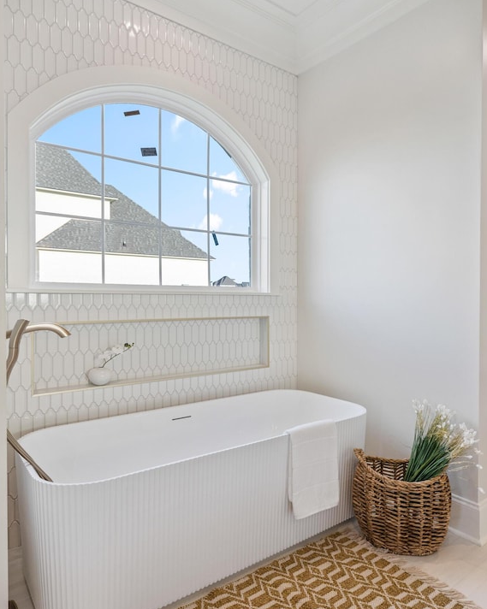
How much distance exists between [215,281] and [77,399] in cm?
117

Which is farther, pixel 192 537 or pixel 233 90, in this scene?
pixel 233 90

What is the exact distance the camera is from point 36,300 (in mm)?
2101

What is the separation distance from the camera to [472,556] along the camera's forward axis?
2.02 metres

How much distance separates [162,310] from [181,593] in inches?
56.1

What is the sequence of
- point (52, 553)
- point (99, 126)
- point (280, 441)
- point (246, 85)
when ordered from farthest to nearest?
point (246, 85)
point (99, 126)
point (280, 441)
point (52, 553)

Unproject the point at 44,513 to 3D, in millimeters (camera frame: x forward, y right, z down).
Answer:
(1457, -685, 719)

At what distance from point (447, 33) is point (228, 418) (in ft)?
8.06

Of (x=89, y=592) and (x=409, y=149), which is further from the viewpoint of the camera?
(x=409, y=149)

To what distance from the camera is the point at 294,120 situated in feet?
10.5

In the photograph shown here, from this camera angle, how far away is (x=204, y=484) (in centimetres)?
172

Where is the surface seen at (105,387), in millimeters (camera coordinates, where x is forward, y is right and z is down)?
(2303, -743, 451)

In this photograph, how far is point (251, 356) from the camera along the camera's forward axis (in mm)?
3013

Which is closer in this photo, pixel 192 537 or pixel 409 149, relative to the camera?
pixel 192 537

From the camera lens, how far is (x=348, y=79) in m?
2.82

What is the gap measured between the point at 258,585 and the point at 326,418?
3.69 ft

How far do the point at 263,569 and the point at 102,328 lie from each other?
1437 mm

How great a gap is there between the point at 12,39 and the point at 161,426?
2050mm

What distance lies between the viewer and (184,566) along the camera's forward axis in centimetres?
166

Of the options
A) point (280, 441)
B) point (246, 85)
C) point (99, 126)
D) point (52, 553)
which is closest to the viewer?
point (52, 553)

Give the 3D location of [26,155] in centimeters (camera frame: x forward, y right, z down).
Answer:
(209, -105, -72)

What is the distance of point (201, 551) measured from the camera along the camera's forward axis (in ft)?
5.60

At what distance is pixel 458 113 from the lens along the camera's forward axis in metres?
2.23
